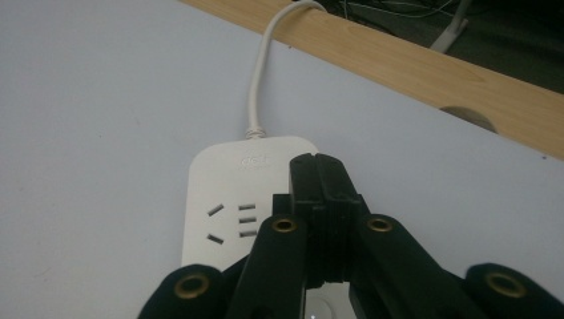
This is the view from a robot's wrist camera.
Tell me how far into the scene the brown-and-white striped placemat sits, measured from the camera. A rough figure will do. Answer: I don't see any brown-and-white striped placemat in this image.
Please report the distance between the lens and the power strip. A rough figure will do. Answer: about 0.14 m
